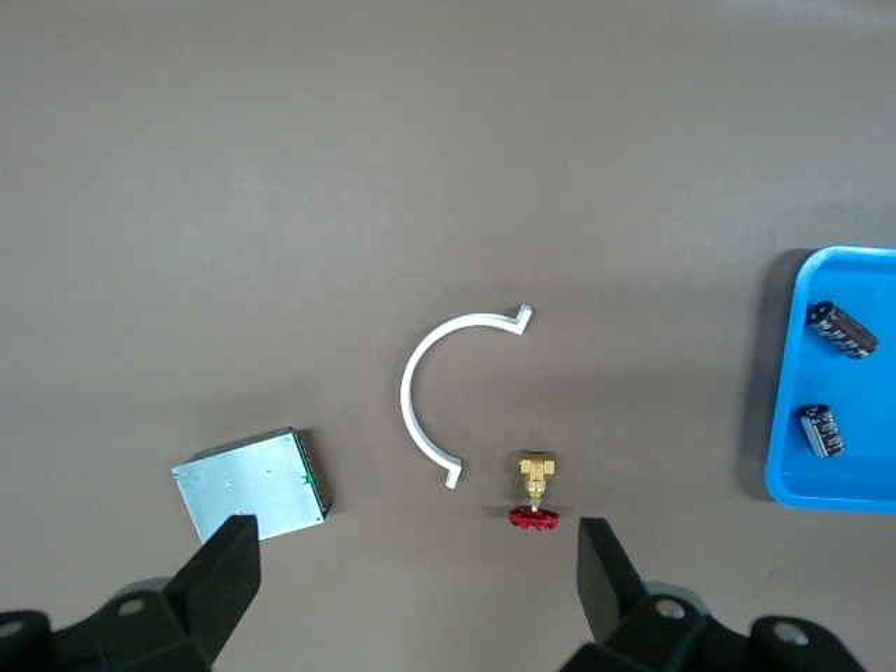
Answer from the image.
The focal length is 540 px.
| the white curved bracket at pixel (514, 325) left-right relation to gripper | right |
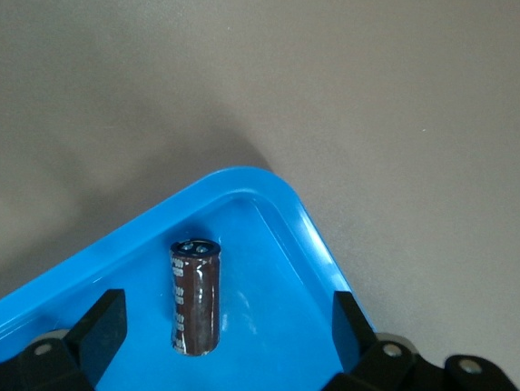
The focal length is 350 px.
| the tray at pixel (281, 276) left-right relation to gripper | right |
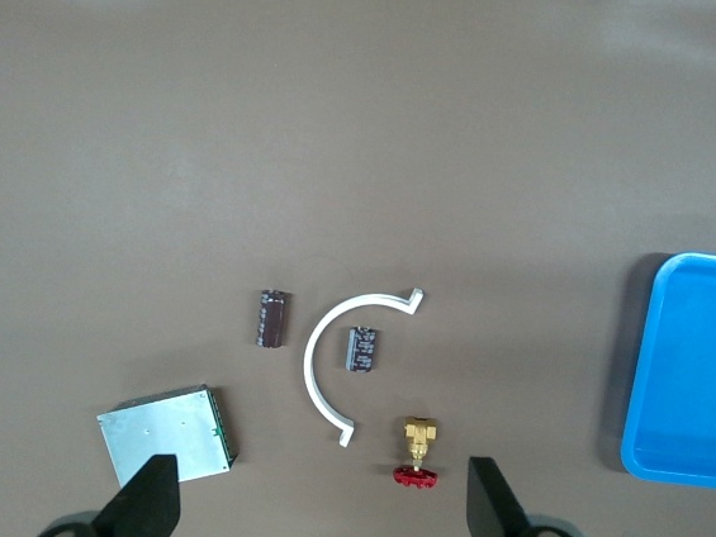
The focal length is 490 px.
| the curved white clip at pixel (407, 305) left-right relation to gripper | right |
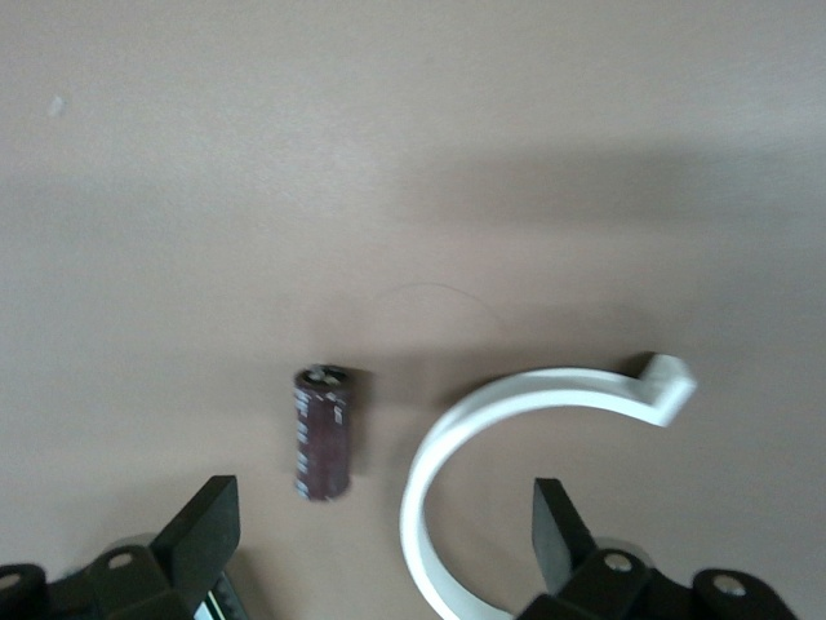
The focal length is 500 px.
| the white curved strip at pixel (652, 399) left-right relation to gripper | right |
